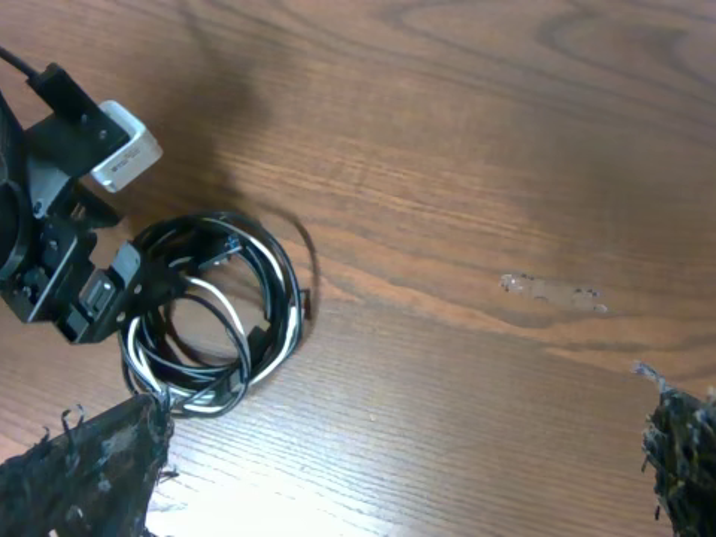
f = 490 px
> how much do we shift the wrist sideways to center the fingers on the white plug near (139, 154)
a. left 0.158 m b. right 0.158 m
a
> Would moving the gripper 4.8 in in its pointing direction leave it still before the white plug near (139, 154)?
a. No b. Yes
b
